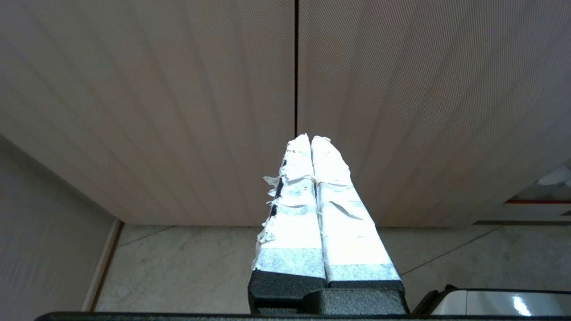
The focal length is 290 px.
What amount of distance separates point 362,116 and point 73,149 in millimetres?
422

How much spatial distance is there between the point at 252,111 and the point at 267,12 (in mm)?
127

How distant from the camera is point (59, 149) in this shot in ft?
1.422

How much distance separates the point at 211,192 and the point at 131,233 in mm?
366

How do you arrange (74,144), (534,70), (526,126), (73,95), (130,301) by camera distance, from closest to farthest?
(534,70) < (73,95) < (526,126) < (74,144) < (130,301)

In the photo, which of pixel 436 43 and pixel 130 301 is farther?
pixel 130 301

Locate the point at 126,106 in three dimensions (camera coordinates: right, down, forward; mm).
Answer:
(-193, -70, 345)

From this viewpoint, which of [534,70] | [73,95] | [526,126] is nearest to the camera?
[534,70]

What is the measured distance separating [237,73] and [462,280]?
0.703 m

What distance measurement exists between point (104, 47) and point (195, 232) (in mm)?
566

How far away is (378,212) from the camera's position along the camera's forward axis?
62.2cm

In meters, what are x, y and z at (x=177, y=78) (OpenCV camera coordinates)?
(-0.116, -0.092, 0.306)

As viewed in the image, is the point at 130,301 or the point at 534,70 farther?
the point at 130,301

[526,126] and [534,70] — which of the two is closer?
[534,70]

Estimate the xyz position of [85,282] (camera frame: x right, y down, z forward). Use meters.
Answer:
(-0.451, 0.263, 0.645)

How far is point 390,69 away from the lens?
0.292 m

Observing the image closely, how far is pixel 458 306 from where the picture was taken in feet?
1.378

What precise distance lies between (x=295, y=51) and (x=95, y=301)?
2.387ft

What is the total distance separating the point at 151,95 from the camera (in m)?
0.328

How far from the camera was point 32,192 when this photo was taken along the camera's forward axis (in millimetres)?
515

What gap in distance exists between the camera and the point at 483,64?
284 mm

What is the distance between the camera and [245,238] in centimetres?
74.7

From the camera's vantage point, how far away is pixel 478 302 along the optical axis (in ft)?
1.381
